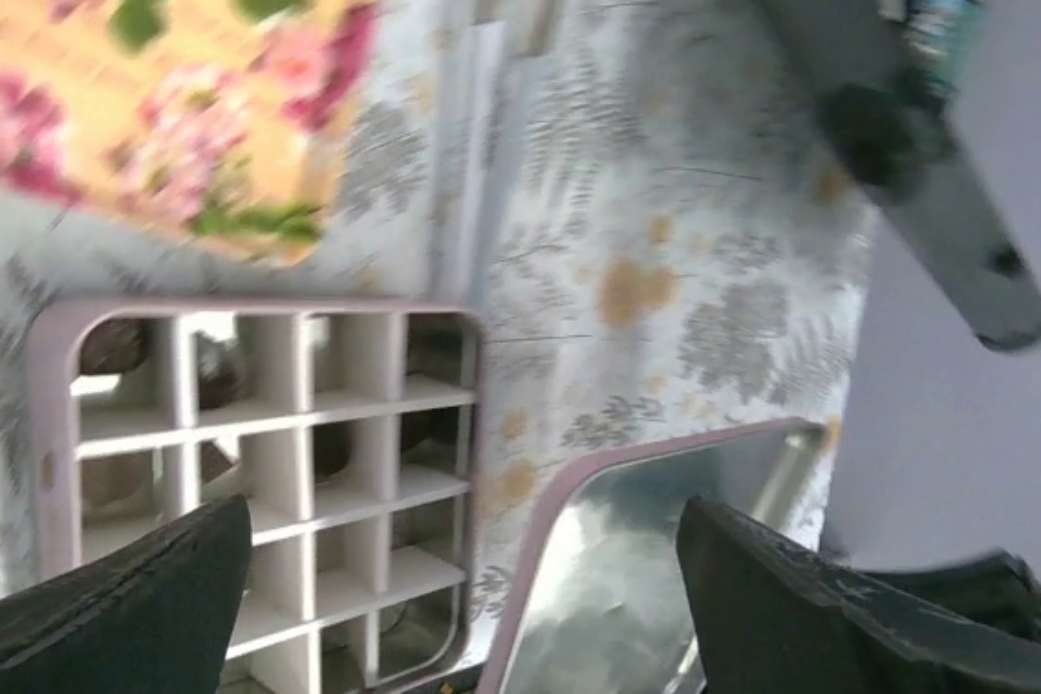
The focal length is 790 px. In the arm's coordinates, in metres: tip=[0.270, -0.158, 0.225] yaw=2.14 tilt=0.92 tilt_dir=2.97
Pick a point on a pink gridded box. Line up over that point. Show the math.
Pink gridded box: pixel (295, 403)
Spot straight below the gripper: (119, 373)
Offset right in the picture ~ 0.060 m
Offset up in the picture ~ -0.017 m
Picture right, in the arm's axes = (cos(yaw), sin(yaw)) = (cos(2.14), sin(2.14)) = (-0.539, 0.842)
Picture up, in the arm's axes = (-sin(yaw), cos(yaw)) = (-0.842, -0.539)
Move = offset right * picture right + offset up * picture up = 0.060 * (-0.539, 0.842) + (-0.017) * (-0.842, -0.539) = (-0.018, 0.060) m
Goal = tip + move = (0.270, -0.158) + (-0.018, 0.060) = (0.252, -0.098) m
Length of the move = sqrt((-0.018)**2 + 0.060**2) = 0.063 m
Lined up before moving (within 0.02 m)? 0.063 >= 0.02, so no
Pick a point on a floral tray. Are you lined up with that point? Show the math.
Floral tray: pixel (138, 92)
Spot straight below the gripper: (119, 373)
Offset right in the picture ~ 0.022 m
Offset up in the picture ~ 0.102 m
Picture right, in the arm's axes = (cos(yaw), sin(yaw)) = (cos(2.14), sin(2.14)) = (-0.539, 0.842)
Picture up, in the arm's axes = (-sin(yaw), cos(yaw)) = (-0.842, -0.539)
Move = offset right * picture right + offset up * picture up = 0.022 * (-0.539, 0.842) + 0.102 * (-0.842, -0.539) = (-0.098, -0.036) m
Goal = tip + move = (0.270, -0.158) + (-0.098, -0.036) = (0.172, -0.194) m
Length of the move = sqrt((-0.098)**2 + (-0.036)**2) = 0.104 m
Lined up (within 0.02 m)? 0.104 >= 0.02, so no
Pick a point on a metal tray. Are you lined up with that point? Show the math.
Metal tray: pixel (591, 678)
Spot straight below the gripper: (119, 373)
Offset right in the picture ~ 0.142 m
Offset up in the picture ~ -0.134 m
Picture right, in the arm's axes = (cos(yaw), sin(yaw)) = (cos(2.14), sin(2.14)) = (-0.539, 0.842)
Picture up, in the arm's axes = (-sin(yaw), cos(yaw)) = (-0.842, -0.539)
Move = offset right * picture right + offset up * picture up = 0.142 * (-0.539, 0.842) + (-0.134) * (-0.842, -0.539) = (0.036, 0.192) m
Goal = tip + move = (0.270, -0.158) + (0.036, 0.192) = (0.306, 0.034) m
Length of the move = sqrt(0.036**2 + 0.192**2) = 0.195 m
Lined up (within 0.02 m)? 0.195 >= 0.02, so no
